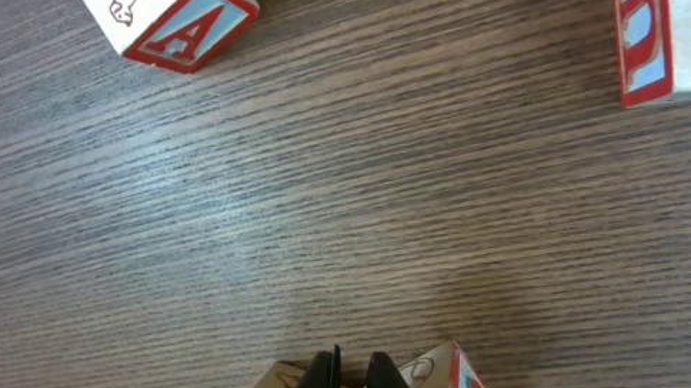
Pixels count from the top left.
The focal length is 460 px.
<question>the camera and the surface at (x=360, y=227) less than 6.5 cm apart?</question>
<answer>no</answer>
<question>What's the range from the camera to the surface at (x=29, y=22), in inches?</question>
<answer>6.0 in</answer>
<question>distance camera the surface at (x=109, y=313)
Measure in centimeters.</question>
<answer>15.5 cm</answer>
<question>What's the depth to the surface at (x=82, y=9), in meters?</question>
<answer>0.147 m</answer>
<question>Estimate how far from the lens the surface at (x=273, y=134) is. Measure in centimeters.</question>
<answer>13.4 cm</answer>
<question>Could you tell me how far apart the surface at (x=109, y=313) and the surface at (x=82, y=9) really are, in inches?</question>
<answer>3.9 in</answer>
